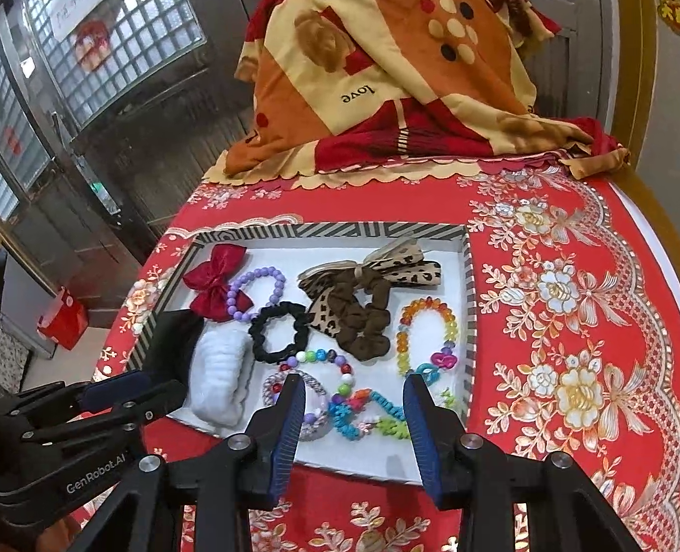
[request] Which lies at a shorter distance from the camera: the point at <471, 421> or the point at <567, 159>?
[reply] The point at <471, 421>
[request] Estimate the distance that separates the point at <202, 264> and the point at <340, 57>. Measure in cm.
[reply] About 41.3 cm
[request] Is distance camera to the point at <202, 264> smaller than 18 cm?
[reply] No
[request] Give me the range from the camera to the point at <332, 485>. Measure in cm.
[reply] About 18.8 cm
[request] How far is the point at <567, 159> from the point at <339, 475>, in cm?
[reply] About 52.0 cm
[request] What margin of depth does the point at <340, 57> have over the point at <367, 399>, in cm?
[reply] About 21.6 cm
